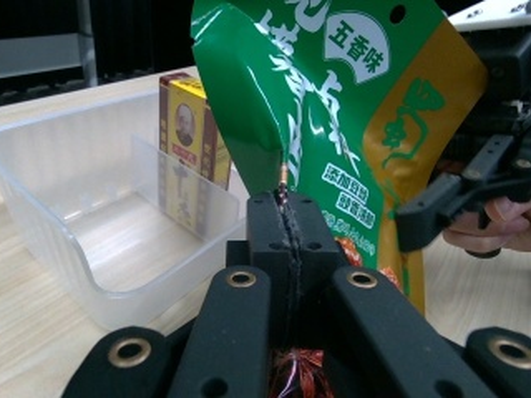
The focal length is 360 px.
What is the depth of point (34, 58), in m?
1.523
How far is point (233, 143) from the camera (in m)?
0.133
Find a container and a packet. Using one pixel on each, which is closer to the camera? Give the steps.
Container: pixel (75, 161), depth ≈ 29.2 cm
Packet: pixel (344, 80), depth ≈ 15.8 cm
Depths: 15.8 < 29.2
Closer: packet
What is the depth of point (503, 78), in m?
0.194
